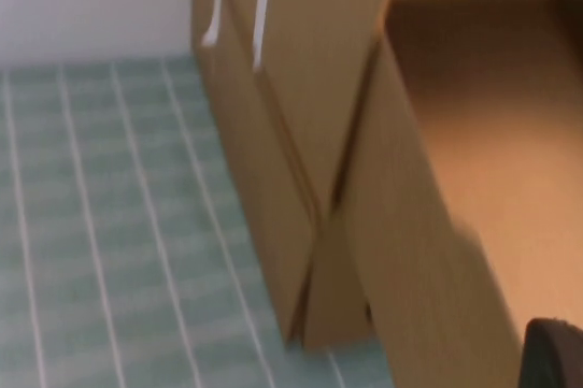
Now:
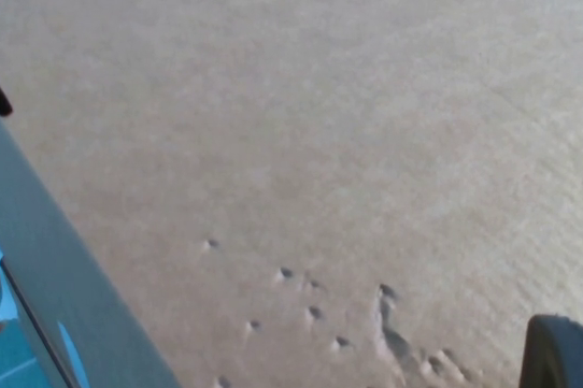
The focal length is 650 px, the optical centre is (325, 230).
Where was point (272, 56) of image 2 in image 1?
out of view
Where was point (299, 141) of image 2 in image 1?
out of view
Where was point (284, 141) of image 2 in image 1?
out of view
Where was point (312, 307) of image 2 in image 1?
out of view
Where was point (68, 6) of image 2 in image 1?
out of view
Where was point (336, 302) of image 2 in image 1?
out of view
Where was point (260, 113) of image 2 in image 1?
out of view
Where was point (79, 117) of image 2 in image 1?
out of view
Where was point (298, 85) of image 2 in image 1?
out of view
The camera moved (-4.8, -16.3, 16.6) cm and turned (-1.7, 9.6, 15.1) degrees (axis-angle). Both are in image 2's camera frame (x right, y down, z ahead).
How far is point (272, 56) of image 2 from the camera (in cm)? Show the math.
Same point in image 1: out of view, so can't triangulate
Depth by eye ≈ 17.5 cm
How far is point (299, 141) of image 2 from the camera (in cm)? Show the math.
Same point in image 1: out of view, so can't triangulate
Depth by eye ≈ 15.7 cm
